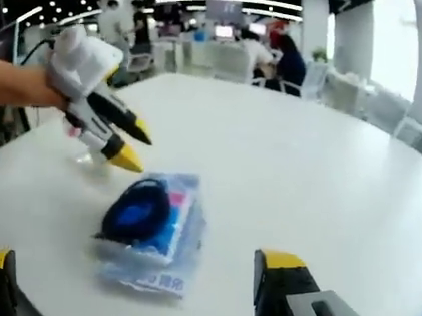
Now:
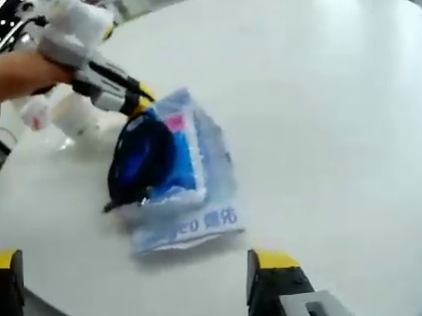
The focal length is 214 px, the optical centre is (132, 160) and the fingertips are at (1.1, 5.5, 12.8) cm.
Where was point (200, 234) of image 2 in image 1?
[153, 286]
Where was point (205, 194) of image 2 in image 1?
[170, 262]
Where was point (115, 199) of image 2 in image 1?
[105, 232]
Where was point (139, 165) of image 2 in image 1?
[137, 218]
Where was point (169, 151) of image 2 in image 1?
[162, 220]
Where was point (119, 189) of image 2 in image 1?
[113, 227]
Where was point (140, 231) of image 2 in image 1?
[112, 263]
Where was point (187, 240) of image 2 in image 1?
[143, 286]
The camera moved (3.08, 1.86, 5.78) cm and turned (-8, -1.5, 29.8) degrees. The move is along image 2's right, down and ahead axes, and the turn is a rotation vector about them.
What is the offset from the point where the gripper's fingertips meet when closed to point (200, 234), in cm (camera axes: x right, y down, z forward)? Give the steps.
Match in image 1: (153, 286)
Lens distortion: too large to triangulate
Estimated depth ≈ 16.1 cm
Right of the camera ≈ 5.5 cm
Down from the camera ≈ 6.0 cm
From the fingertips = (right, down, depth) − fingertips = (5.5, 6.0, 16.1) − (1.1, 5.5, 12.8) = (4.4, 0.5, 3.3) cm
Would the fingertips close on that exact spot? no
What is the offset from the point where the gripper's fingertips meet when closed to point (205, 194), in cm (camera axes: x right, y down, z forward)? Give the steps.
Match in image 1: (170, 262)
Lens distortion: too large to triangulate
Estimated depth ≈ 18.3 cm
Right of the camera ≈ 6.6 cm
Down from the camera ≈ 3.0 cm
From the fingertips = (right, down, depth) − fingertips = (6.6, 3.0, 18.3) − (1.1, 5.5, 12.8) = (5.5, -2.5, 5.5) cm
Would the fingertips close on that exact spot? no
